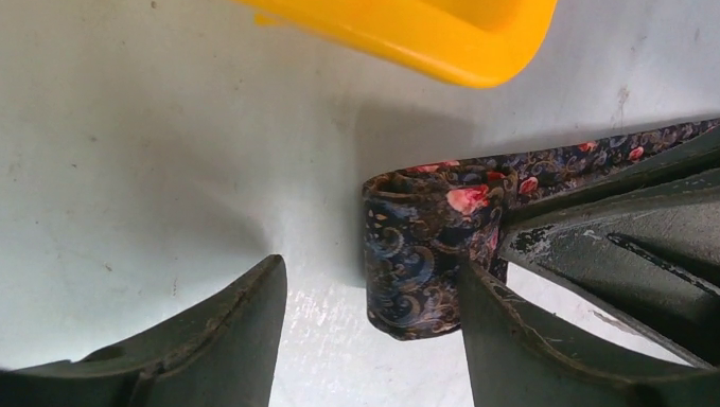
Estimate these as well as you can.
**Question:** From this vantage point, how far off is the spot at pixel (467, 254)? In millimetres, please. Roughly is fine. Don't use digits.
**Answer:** one hundred fifty millimetres

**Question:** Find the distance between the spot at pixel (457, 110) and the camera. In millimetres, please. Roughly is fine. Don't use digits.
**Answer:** one hundred eighty millimetres

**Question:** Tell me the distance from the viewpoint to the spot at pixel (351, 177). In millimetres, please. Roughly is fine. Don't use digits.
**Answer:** one hundred sixty-three millimetres

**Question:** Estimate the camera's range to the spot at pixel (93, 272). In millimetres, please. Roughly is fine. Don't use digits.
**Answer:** one hundred twenty-eight millimetres

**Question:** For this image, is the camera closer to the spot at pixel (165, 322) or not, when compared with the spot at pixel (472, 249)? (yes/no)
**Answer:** yes

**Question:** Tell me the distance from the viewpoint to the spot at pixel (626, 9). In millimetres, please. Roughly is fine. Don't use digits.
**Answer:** two hundred sixteen millimetres

